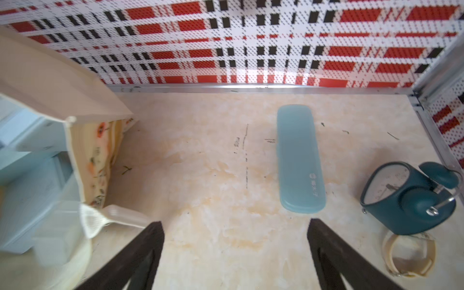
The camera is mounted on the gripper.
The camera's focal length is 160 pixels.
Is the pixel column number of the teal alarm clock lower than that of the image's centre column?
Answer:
no
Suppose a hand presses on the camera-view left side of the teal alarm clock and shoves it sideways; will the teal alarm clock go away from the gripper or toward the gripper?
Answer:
away from the gripper
